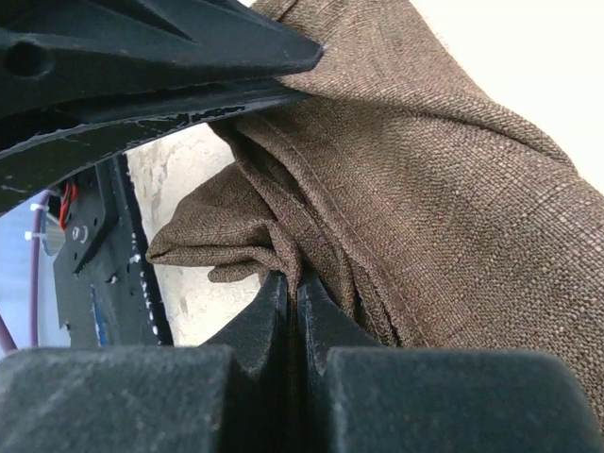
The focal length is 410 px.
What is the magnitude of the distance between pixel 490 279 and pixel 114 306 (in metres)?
0.24

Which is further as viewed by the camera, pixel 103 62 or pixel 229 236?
pixel 229 236

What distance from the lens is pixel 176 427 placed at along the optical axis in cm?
3.0

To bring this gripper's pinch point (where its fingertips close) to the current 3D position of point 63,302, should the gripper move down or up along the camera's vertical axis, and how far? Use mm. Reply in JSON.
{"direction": "down", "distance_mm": 43}

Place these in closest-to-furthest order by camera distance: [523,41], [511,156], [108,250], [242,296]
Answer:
[511,156] < [523,41] < [242,296] < [108,250]

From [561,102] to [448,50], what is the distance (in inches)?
1.57

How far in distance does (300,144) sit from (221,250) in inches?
1.78

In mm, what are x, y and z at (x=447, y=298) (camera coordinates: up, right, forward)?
(-19, 38, 107)

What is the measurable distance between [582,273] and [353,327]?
48mm

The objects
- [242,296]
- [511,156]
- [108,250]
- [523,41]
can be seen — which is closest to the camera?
[511,156]

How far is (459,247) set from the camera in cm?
10.4

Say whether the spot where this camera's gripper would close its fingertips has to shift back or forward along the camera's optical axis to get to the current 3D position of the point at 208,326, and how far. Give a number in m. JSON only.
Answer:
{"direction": "forward", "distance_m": 0.049}

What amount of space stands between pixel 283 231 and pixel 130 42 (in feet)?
0.22

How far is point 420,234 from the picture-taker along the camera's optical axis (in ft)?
0.37

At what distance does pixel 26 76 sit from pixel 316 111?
7.8 centimetres

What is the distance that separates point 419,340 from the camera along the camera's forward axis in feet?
0.37

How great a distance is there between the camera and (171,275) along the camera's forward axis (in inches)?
9.00

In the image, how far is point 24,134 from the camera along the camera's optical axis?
0.10 m

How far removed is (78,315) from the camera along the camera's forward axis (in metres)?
0.30

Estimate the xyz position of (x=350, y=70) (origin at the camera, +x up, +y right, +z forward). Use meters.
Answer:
(0.045, 0.014, 0.119)

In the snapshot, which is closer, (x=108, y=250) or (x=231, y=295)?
(x=231, y=295)

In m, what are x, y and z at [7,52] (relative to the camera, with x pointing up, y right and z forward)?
(0.037, -0.062, 0.086)

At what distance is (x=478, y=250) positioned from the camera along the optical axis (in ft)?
0.33

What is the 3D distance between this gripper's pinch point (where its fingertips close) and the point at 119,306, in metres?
0.16

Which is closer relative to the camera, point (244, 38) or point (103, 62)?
point (103, 62)

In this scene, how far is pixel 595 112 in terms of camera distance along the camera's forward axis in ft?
0.33

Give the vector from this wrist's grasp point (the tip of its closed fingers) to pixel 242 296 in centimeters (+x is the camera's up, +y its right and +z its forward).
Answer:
(-1.4, -2.4, 3.4)
